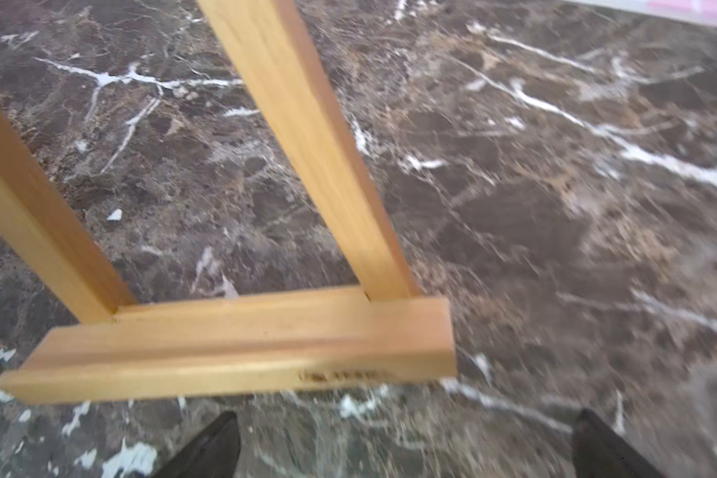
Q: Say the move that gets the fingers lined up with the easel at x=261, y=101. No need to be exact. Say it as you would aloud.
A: Left by four centimetres and up by seven centimetres
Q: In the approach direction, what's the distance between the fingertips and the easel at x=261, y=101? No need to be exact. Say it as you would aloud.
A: Three centimetres
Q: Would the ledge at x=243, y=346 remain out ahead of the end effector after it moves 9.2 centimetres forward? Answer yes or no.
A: No
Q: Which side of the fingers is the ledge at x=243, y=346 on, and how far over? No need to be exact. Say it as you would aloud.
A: Left by seven centimetres
